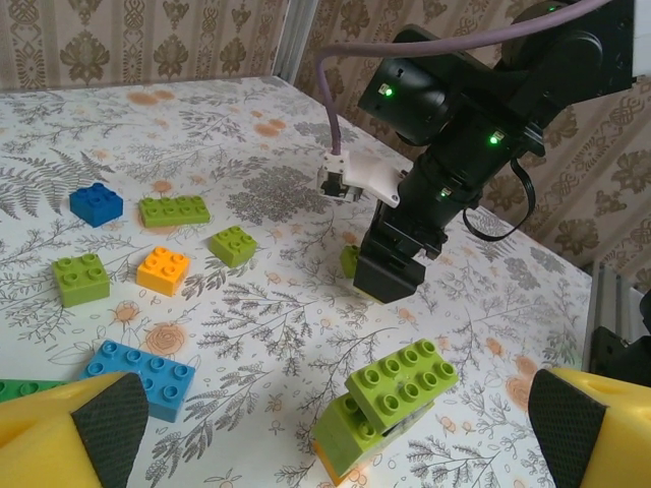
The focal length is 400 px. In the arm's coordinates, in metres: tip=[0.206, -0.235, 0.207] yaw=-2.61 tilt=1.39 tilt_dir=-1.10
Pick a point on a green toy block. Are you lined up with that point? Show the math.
Green toy block: at (402, 381)
Going straight down, the gripper lands: below the picture
Gap right in the picture ~ 0.068 m
Gap up in the picture ~ 0.072 m
Picture right, in the arm's axes = (cos(yaw), sin(yaw)) = (cos(-2.61), sin(-2.61)) = (-0.862, -0.507)
Picture up, in the arm's axes = (-sin(yaw), cos(yaw)) = (0.507, -0.862)
Move = gap right * picture right + gap up * picture up = 0.068 * (-0.862, -0.507) + 0.072 * (0.507, -0.862) = (-0.022, -0.097) m
Target = tip + move = (0.206, -0.235) + (-0.022, -0.097) = (0.184, -0.332) m
Length of the move = sqrt((-0.022)**2 + (-0.097)**2) = 0.099 m
Lined up (within 0.02 m)? 0.099 >= 0.02, so no
